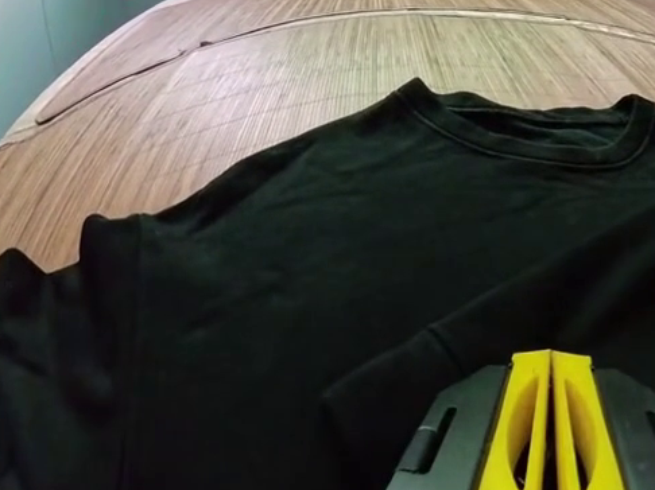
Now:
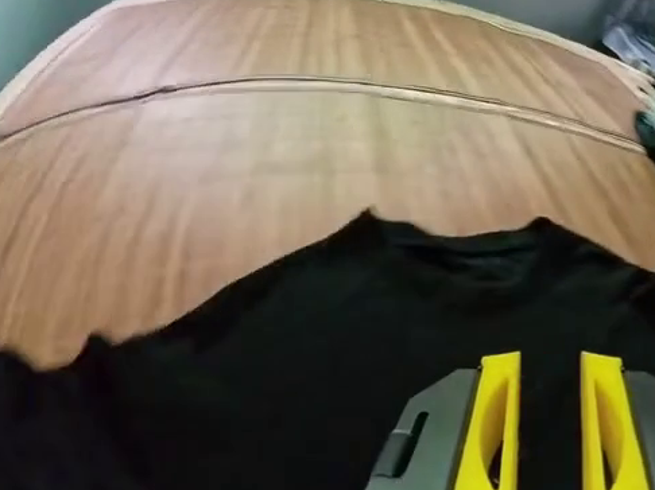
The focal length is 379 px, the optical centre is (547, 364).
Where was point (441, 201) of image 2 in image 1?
[509, 87]
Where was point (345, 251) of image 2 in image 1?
[387, 121]
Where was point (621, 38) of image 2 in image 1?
out of view
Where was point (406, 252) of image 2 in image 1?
[466, 118]
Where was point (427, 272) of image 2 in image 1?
[491, 134]
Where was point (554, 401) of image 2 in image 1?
out of view
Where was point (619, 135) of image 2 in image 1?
out of view
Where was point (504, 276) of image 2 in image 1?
[591, 146]
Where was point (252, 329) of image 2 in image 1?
[269, 200]
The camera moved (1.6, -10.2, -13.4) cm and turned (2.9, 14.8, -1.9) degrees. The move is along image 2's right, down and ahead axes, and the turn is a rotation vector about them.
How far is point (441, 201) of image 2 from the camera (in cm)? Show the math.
In image 1: (509, 87)
Lens distortion: too large to triangulate
Depth: about 56.3 cm
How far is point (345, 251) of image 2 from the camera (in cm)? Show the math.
In image 1: (387, 121)
Lens distortion: too large to triangulate
Depth: about 41.7 cm
